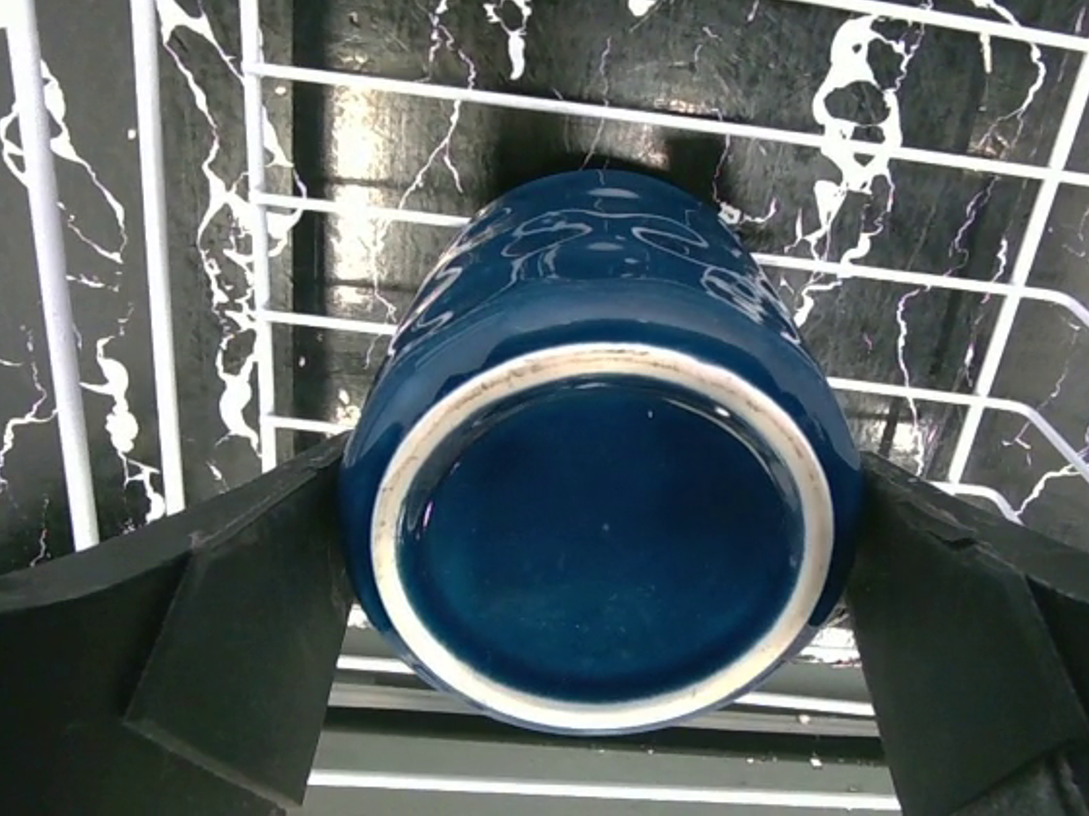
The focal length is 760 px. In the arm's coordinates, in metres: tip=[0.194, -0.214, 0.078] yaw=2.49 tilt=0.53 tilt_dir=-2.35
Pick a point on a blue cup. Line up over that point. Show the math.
Blue cup: at (602, 465)
Going straight down, the gripper lands at: (602, 455)
Gap right in the image ≈ -0.002 m
Gap up in the image ≈ 0.016 m
Image right, in the arm's axes = (cos(yaw), sin(yaw)) = (cos(2.49), sin(2.49)) = (-0.795, 0.606)
Image up, in the arm's axes = (-sin(yaw), cos(yaw)) = (-0.606, -0.795)
Move = gap right · image right + gap up · image up = -0.002 · (-0.795, 0.606) + 0.016 · (-0.606, -0.795) = (-0.008, -0.014) m
Target = tip + move = (0.194, -0.214) + (-0.008, -0.014) = (0.186, -0.228) m
Distance to move = √((-0.008)² + (-0.014)²) = 0.016 m
Lined up to begin with (within 0.02 m)? 0.016 < 0.02, so yes
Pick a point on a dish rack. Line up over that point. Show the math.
Dish rack: at (274, 315)
Going straight down, the gripper lands at: (602, 455)
Gap right in the image ≈ -0.079 m
Gap up in the image ≈ 0.014 m
Image right, in the arm's axes = (cos(yaw), sin(yaw)) = (cos(2.49), sin(2.49)) = (-0.795, 0.606)
Image up, in the arm's axes = (-sin(yaw), cos(yaw)) = (-0.606, -0.795)
Move = gap right · image right + gap up · image up = -0.079 · (-0.795, 0.606) + 0.014 · (-0.606, -0.795) = (0.054, -0.059) m
Target = tip + move = (0.194, -0.214) + (0.054, -0.059) = (0.248, -0.273) m
Distance to move = √(0.054² + (-0.059)²) = 0.080 m
Lined up to begin with (within 0.02 m)? 0.080 ≥ 0.02, so no
